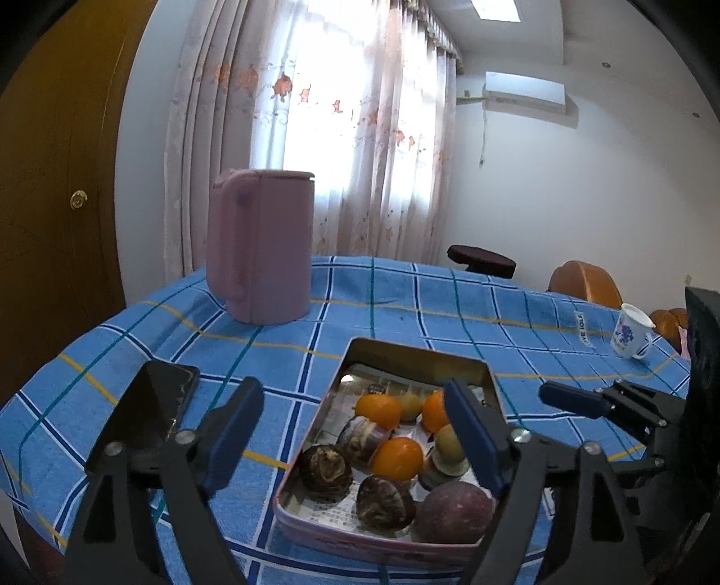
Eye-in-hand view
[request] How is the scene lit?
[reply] Bright daylight comes through the curtained window, leaving the foreground somewhat dimmer.
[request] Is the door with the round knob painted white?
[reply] No, it's brown.
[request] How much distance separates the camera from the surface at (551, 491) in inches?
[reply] Along the camera's viewing axis, the surface at (551, 491) is 5.9 inches out.
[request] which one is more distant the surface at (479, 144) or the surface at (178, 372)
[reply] As for the surface at (479, 144) and the surface at (178, 372), the farther away is the surface at (479, 144).
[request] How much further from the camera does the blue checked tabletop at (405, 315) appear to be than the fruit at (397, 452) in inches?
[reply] Seen from the camera, the blue checked tabletop at (405, 315) lies further off than the fruit at (397, 452) by about 10.7 inches.
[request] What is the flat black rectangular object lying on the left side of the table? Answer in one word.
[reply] Phone
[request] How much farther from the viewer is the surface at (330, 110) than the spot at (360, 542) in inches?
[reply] Seen from the camera, the surface at (330, 110) lies further off than the spot at (360, 542) by about 37.1 inches.
